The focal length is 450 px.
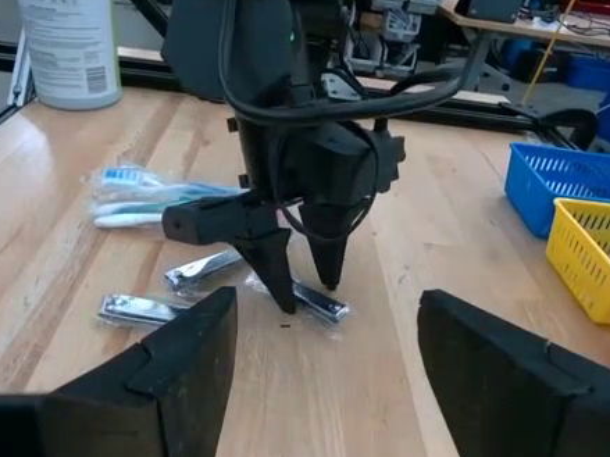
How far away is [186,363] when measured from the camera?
0.067 m

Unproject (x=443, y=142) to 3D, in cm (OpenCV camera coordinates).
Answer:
(18.8, -11.8, 62.3)

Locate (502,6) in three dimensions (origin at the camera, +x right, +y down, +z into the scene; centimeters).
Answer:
(84.9, -96.2, 197.5)

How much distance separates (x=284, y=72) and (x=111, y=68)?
42.5 cm

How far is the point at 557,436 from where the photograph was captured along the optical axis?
61 millimetres

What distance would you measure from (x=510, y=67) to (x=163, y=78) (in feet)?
12.150

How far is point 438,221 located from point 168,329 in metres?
0.411

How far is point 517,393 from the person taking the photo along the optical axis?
6.9 centimetres

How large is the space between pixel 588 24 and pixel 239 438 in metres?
2.700

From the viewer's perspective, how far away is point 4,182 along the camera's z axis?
0.400 metres

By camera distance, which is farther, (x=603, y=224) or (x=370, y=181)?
(x=603, y=224)

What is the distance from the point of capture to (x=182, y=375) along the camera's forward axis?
65 millimetres

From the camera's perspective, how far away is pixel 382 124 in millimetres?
281

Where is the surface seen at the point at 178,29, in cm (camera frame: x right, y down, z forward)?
(-6.0, -9.4, 20.8)

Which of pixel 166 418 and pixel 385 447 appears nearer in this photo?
pixel 166 418

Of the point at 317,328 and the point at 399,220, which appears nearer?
the point at 317,328

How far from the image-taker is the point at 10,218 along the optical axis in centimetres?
36.1

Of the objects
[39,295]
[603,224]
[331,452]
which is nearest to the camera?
[331,452]

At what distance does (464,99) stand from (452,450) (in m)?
0.605

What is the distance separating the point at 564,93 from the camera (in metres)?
3.529

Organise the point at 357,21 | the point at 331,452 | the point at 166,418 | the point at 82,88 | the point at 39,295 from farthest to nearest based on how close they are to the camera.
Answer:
1. the point at 357,21
2. the point at 82,88
3. the point at 39,295
4. the point at 331,452
5. the point at 166,418

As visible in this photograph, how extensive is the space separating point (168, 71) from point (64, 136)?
21.6cm

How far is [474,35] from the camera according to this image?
2.414 metres
